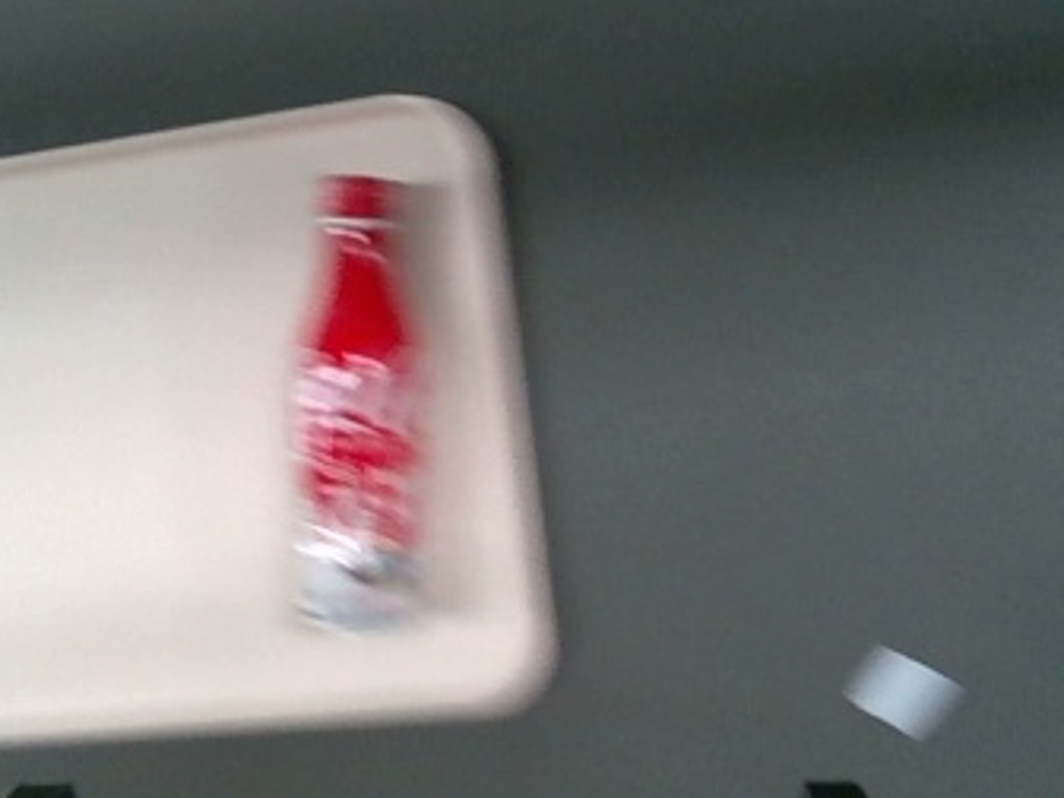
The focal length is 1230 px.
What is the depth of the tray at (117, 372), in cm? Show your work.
Physical span ≈ 27.2 cm
Opposite edges: (89, 147), (164, 737)
Span in pixels = √((164 − 89)² + (737 − 147)²) = 595 px
Distance from the camera = focal length × physical span / span in pixels = 1230 × 27.2 / 595 = 56.2 cm
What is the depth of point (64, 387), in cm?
55.8
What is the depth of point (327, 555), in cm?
53.8
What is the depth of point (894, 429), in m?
0.505
